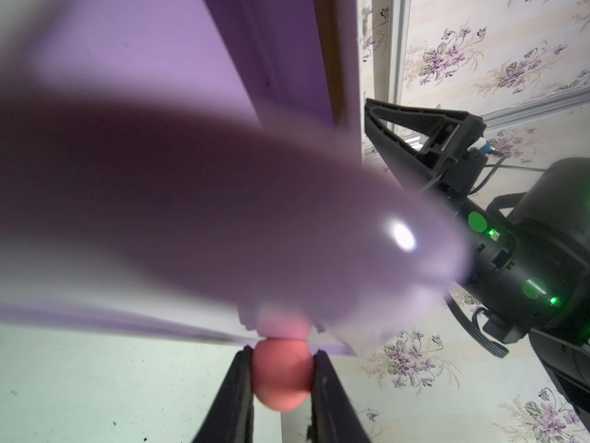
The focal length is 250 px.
> How far does the surface at [451, 363] lie from the point of view of this shot (millimeters)? Roughly is fine.
Estimated at 561 mm.
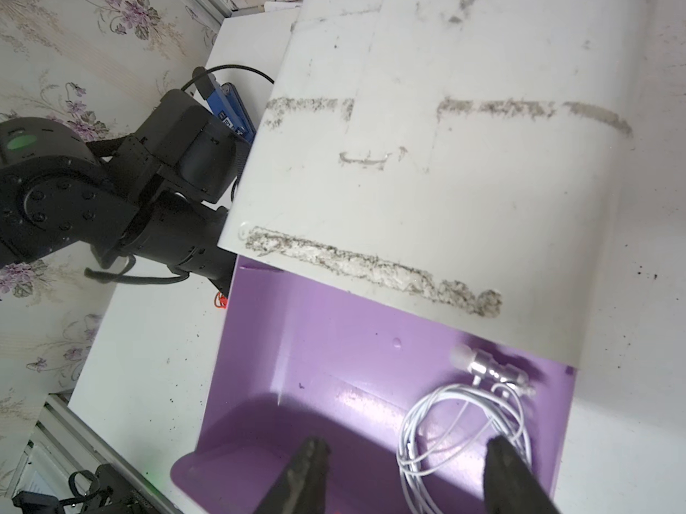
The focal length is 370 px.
> How far does the surface at [542, 110] lie from the point of view of this shot (millimeters)? Roughly is fine.
Estimated at 129 mm.
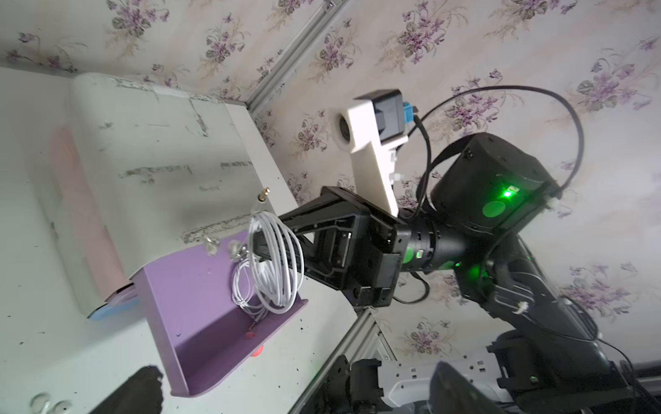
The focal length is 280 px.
> How far does the surface at [465, 141] lie from the point of view of this shot (millimeters)? Roughly is fine.
Estimated at 264 mm.
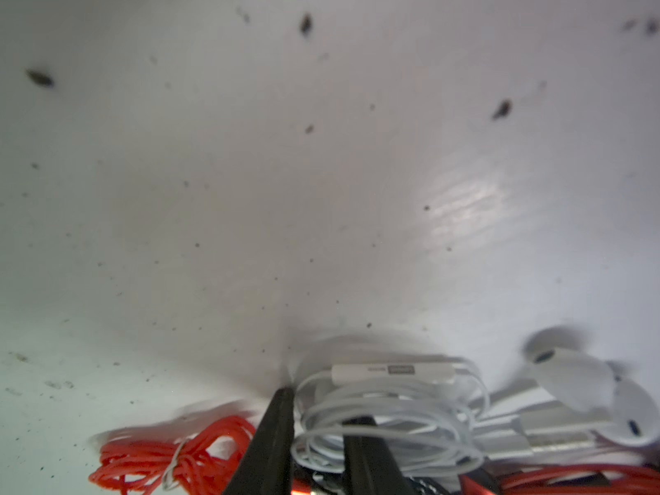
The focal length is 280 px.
> How far does the surface at [200, 335] lie from the point of view of this shot (millimeters)? Roughly is fine.
Estimated at 83 mm.
